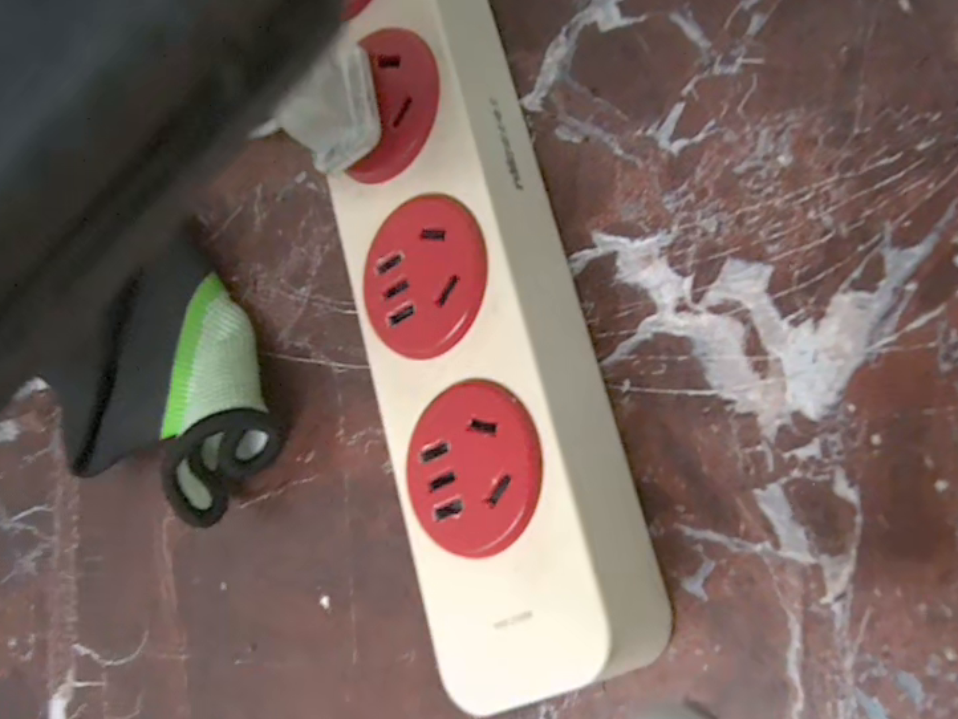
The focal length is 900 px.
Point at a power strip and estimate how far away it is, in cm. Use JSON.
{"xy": [518, 496], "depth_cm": 19.2}
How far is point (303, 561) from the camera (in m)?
0.267
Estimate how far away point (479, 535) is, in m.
0.197
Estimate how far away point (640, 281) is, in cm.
21.6
